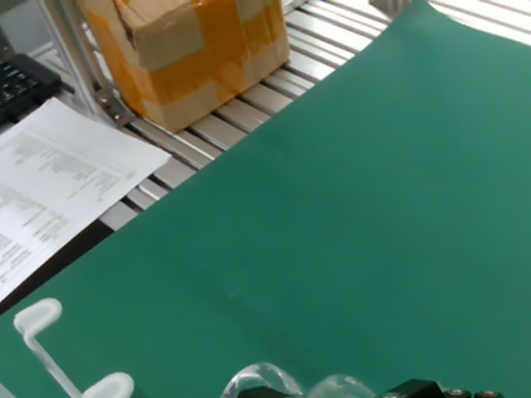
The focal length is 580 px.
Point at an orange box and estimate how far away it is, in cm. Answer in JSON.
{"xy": [192, 50], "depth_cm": 65.3}
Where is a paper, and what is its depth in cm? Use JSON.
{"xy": [26, 192], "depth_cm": 65.1}
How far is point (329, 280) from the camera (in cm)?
54.3
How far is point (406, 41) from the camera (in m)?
0.779
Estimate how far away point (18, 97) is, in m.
0.746
